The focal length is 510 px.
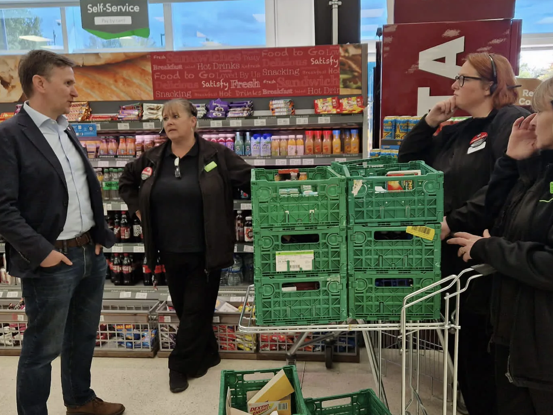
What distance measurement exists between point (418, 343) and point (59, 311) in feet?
5.89

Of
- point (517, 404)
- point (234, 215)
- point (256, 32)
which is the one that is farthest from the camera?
point (256, 32)

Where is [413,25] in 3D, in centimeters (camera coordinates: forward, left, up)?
(362, -98, 129)

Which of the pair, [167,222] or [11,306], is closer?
[167,222]

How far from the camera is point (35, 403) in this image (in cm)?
268

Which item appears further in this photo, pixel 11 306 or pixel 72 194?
pixel 11 306

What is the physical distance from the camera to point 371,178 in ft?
5.98

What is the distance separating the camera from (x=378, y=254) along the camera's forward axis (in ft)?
6.04

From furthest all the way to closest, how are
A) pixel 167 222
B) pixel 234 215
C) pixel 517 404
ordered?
pixel 234 215, pixel 167 222, pixel 517 404

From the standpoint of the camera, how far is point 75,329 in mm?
2967

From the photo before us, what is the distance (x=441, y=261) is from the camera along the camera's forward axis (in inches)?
99.7

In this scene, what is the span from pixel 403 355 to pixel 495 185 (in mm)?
859

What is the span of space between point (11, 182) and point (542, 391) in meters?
2.41

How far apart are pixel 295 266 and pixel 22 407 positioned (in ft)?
6.04

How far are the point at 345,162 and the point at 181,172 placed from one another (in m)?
1.11

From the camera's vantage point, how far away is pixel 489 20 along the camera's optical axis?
11.8ft

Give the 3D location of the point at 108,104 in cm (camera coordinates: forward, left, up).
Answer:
(449, 145, 89)

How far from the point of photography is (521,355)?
5.51 feet

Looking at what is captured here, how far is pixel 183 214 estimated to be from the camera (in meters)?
3.26

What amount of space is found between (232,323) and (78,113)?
2194 millimetres

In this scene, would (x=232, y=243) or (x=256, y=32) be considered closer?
(x=232, y=243)

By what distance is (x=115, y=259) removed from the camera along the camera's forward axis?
4.41 meters

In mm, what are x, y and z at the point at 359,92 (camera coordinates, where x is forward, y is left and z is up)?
(4014, -657, 904)
